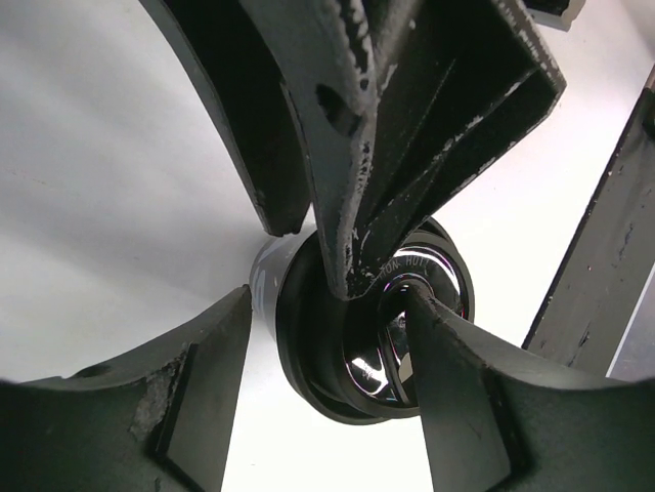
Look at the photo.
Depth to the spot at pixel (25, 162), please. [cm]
18.4 cm.
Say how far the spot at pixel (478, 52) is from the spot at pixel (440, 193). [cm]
3.7 cm.
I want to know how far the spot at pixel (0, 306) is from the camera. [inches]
7.3 in.
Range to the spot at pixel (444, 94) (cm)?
8.3 cm.
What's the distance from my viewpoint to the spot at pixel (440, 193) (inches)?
4.1 in.
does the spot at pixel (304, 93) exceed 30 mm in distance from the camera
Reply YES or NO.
YES.
